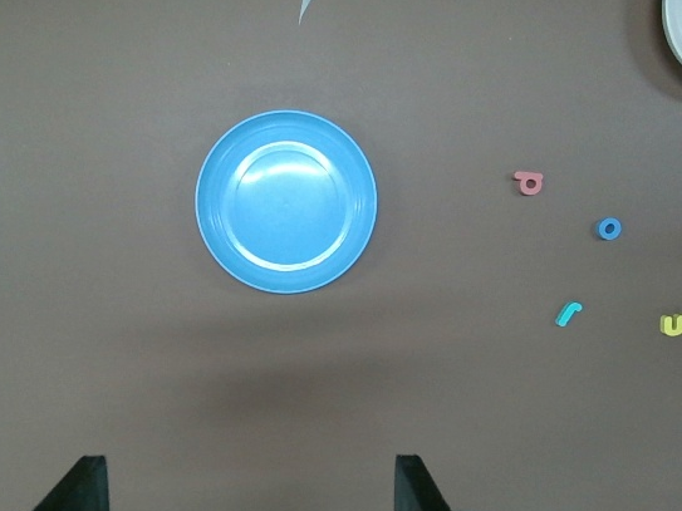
Ignore everything else; how wide is the blue plate? Reply in plain English.

Best guess: 196 mm.

What's the camera depth reading for the blue plate? Reply in plain English.

546 mm.

